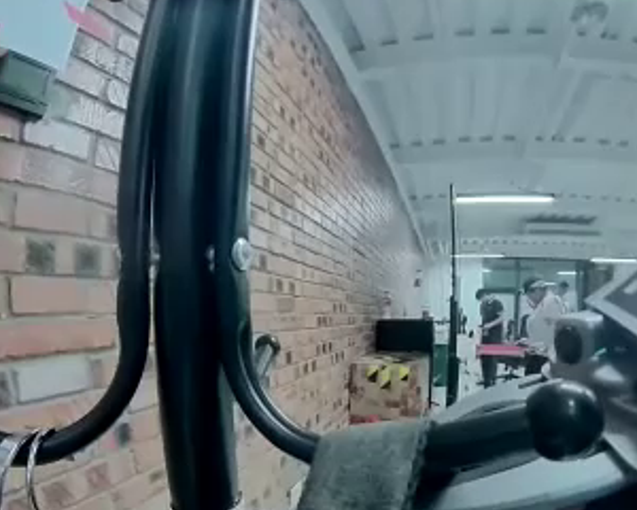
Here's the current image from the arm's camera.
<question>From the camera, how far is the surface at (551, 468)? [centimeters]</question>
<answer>Approx. 7.8 cm</answer>
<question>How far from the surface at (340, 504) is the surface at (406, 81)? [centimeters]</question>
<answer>Approx. 304.3 cm</answer>
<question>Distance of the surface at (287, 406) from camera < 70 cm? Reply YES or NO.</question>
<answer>NO</answer>
